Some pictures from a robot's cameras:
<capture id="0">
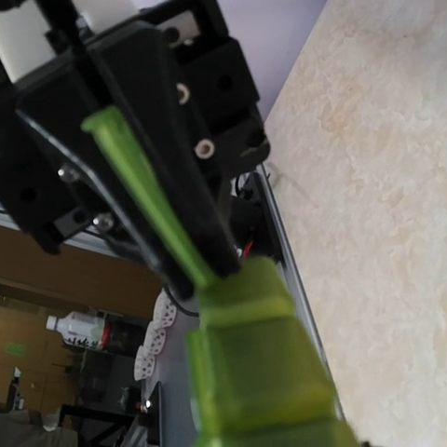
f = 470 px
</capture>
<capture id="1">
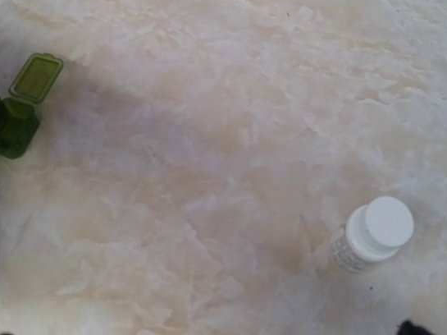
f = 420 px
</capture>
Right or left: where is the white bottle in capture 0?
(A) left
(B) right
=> (A) left
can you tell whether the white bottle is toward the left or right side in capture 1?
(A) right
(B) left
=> (A) right
